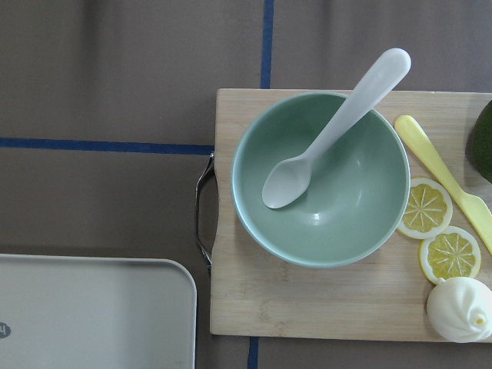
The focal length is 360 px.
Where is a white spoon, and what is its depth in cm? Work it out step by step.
Position in the image: (339, 127)
Edges: (265, 204), (408, 55)
Apparent size = √((408 - 265)² + (204 - 55)²) = 207 px
Real size ≈ 16.0 cm
Distance from the camera = focal length × real size / apparent size = 360 × 16.0 / 207 = 27.8 cm
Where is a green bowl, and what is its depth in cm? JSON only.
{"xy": [347, 199], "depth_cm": 31.6}
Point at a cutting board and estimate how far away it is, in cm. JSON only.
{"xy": [307, 307], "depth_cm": 33.9}
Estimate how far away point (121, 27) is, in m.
0.370
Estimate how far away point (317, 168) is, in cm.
32.4
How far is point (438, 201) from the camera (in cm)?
34.2
